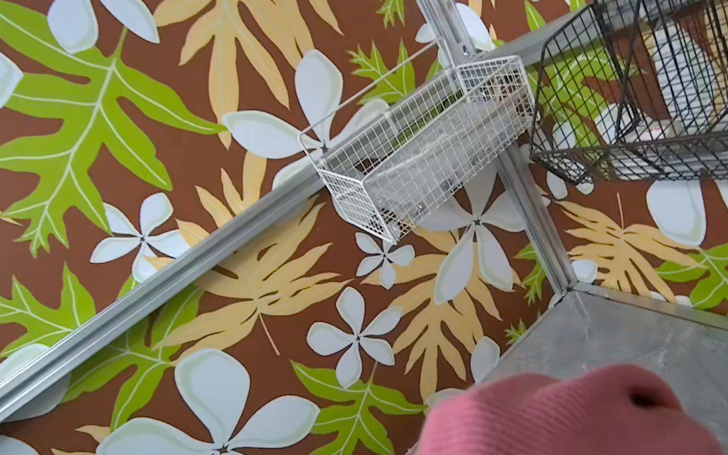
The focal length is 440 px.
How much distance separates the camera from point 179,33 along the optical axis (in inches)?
23.86

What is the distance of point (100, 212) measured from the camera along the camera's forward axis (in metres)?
0.588

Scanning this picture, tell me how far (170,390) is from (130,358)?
6.1 cm

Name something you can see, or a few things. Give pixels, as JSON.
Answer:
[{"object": "white basket", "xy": [424, 146]}]

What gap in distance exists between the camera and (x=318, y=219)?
0.665m

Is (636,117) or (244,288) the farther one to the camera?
(244,288)

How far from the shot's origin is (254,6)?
63.0cm

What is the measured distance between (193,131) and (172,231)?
0.388 feet

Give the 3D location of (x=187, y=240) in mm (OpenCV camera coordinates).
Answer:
(-213, 21, 616)

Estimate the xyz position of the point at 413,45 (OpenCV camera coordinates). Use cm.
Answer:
(8.1, -25.0, 69.4)

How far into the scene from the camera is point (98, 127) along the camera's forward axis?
0.584 m

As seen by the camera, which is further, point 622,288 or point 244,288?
point 622,288

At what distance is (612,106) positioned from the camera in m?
0.515

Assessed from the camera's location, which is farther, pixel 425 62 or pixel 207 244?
pixel 425 62

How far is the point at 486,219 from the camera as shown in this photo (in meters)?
0.757

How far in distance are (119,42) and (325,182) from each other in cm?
25.7

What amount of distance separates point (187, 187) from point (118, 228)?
8.8 centimetres

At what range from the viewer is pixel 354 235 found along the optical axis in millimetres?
681
